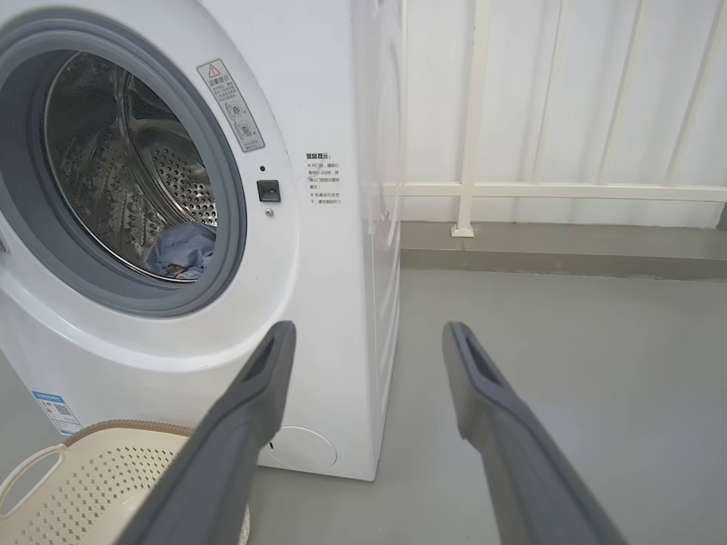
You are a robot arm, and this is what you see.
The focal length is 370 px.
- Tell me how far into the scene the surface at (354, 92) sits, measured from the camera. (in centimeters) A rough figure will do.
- approximately 29 cm
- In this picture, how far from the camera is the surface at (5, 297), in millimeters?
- approximately 469 mm
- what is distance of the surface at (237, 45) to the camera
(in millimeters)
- approximately 282 mm
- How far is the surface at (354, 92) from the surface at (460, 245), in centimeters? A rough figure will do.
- approximately 88 cm
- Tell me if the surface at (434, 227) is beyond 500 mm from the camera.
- yes
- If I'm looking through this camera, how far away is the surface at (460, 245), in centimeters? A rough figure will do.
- approximately 111 cm
